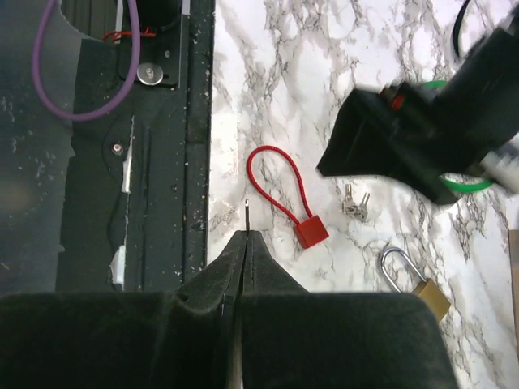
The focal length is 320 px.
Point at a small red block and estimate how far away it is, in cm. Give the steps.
Location: (310, 232)
Edge pixels: (299, 238), (323, 225)
Apparent span = √((323 − 299)² + (238 − 225)²) = 27 px
Physical span ≈ 3.4 cm
Depth = focal length × physical span ÷ apparent span = 320 × 3.4 ÷ 27 = 40.3 cm
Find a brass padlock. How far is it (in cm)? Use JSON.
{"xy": [427, 291], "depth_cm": 41.3}
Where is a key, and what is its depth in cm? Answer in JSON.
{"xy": [361, 214], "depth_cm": 42.6}
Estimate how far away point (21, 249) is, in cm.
30.9
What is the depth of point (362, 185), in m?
0.438
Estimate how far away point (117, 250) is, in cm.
33.3
